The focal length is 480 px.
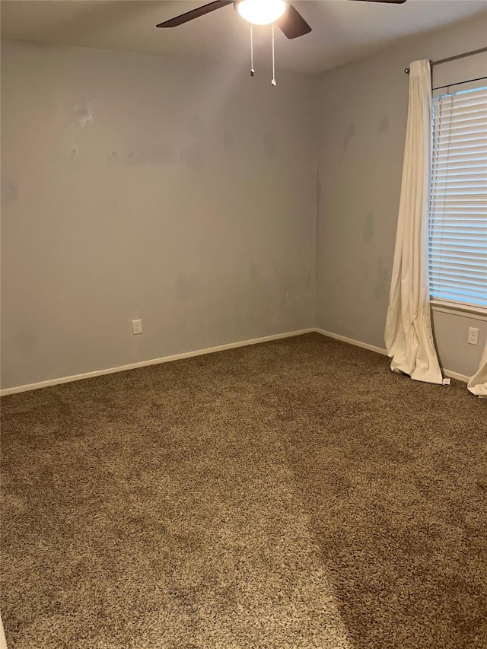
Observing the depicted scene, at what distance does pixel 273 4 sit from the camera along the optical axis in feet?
7.43

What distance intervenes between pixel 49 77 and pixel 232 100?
4.68 feet

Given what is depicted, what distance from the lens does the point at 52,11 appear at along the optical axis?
8.80 ft

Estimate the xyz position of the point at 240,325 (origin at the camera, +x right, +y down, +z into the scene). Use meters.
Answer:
(-0.03, 0.01, 4.40)

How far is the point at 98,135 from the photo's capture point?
11.4 ft

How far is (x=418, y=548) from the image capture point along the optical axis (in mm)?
1858

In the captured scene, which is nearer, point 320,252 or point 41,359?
point 41,359

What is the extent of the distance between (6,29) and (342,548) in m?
3.41

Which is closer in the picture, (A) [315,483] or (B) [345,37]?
(A) [315,483]

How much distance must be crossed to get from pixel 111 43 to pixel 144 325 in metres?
2.04

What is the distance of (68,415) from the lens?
123 inches

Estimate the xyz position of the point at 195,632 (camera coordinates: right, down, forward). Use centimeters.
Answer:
(-15, 99, 153)

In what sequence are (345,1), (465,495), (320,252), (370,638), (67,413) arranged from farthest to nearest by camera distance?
1. (320,252)
2. (67,413)
3. (345,1)
4. (465,495)
5. (370,638)

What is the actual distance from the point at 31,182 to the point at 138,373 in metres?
1.59

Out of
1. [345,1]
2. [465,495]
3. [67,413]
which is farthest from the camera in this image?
[67,413]

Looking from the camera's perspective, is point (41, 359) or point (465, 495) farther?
point (41, 359)

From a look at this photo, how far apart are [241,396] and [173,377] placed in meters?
0.65

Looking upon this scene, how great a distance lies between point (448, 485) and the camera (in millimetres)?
2248

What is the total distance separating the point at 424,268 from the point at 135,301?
2236mm

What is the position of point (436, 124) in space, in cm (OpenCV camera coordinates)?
(135, -140, 336)

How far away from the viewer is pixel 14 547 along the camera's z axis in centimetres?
194

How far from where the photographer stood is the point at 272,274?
447cm

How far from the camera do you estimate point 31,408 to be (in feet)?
10.6
